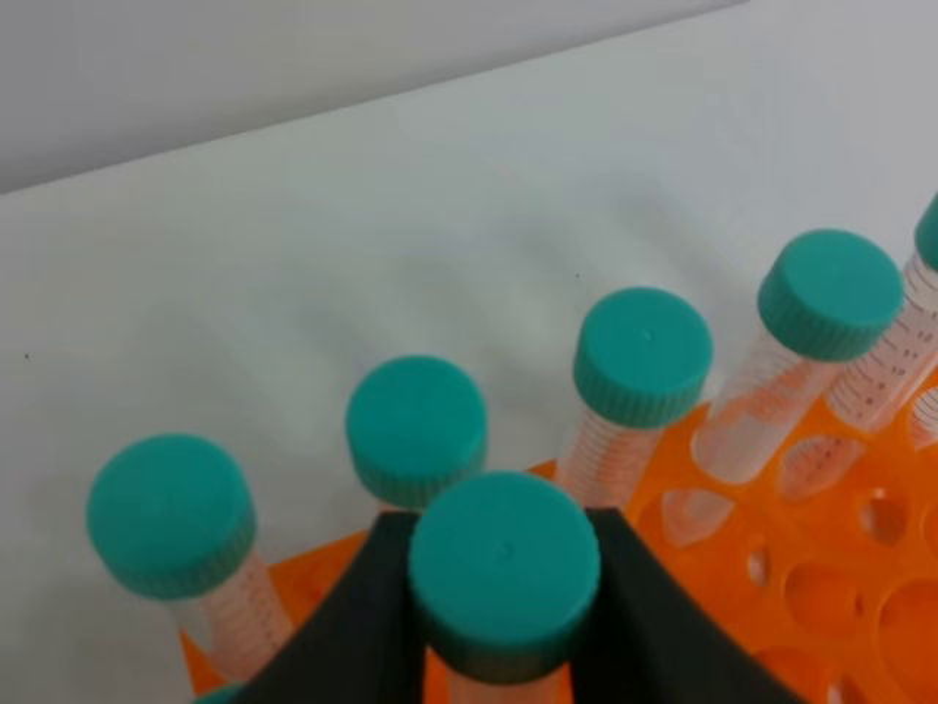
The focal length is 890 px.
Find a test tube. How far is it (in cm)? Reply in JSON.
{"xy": [503, 574], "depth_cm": 9.0}
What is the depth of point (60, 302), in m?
0.305
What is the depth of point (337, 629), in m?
0.082
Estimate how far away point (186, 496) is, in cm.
11.6
